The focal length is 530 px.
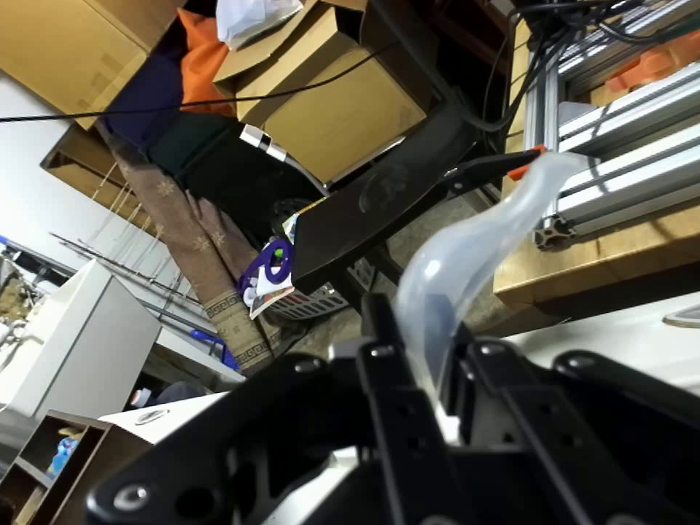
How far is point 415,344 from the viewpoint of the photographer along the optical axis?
15.1 centimetres

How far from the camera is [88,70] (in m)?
2.327

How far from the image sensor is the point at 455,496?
0.247 ft

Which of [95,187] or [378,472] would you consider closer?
[378,472]

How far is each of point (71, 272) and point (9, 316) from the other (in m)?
0.416

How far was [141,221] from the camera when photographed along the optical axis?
3.448 meters

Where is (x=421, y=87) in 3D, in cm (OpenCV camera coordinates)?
(26.6, -66.5, 205.6)

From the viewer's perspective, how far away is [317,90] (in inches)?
80.89

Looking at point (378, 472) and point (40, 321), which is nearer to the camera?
point (378, 472)

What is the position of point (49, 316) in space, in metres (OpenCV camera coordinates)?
(-1.281, 0.229, 2.199)

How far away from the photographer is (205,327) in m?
3.225

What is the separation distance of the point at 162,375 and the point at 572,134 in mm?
2411

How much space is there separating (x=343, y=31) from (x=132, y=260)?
6.962 feet

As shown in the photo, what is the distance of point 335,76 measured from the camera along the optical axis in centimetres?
198.0

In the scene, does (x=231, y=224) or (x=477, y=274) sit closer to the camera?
(x=477, y=274)

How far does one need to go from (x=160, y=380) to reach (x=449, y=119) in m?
1.921

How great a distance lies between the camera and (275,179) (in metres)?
3.073

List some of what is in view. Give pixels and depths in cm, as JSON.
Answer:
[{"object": "brush", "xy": [461, 255], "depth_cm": 16.0}]
